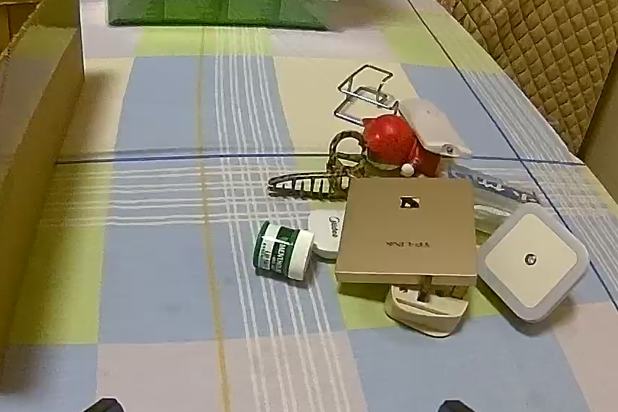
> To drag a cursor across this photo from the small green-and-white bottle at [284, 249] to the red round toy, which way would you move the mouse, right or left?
Right.
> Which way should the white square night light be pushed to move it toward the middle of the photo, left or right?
Left.
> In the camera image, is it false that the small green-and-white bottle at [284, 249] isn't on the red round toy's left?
Yes.
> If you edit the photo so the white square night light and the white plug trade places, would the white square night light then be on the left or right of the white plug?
Left.
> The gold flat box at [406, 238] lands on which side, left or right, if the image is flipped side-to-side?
Left.
